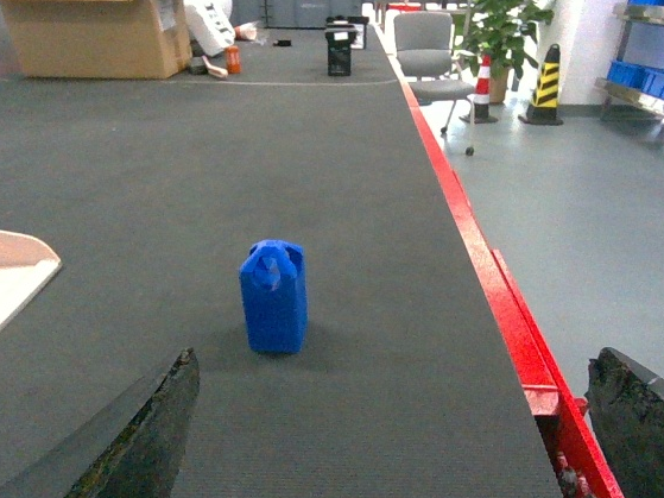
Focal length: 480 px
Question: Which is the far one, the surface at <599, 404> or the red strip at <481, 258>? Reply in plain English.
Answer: The farther one is the red strip at <481, 258>.

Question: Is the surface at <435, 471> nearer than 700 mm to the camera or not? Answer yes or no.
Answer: Yes.

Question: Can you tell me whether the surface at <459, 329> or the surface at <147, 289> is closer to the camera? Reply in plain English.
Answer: Should be the surface at <459, 329>.

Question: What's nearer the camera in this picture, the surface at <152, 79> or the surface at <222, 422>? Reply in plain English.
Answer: The closer one is the surface at <222, 422>.

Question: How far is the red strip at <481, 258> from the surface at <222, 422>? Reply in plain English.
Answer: About 356 mm apart.

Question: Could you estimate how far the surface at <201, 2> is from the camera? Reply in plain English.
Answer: It's 1837 mm away.

